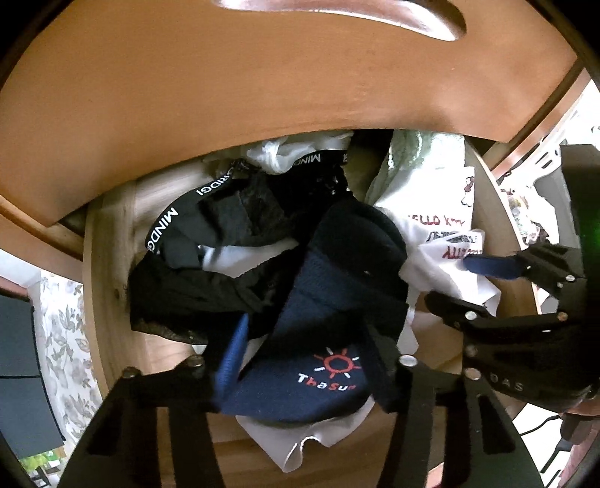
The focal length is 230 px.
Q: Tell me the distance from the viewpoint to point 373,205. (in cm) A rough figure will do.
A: 17 centimetres.
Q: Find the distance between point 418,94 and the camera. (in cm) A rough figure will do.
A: 8 centimetres.
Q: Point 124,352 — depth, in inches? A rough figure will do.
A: 5 inches.
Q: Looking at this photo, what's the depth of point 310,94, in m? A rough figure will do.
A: 0.08 metres.
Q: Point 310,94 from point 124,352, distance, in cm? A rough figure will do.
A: 19 centimetres.
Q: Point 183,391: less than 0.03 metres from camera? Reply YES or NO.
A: NO.
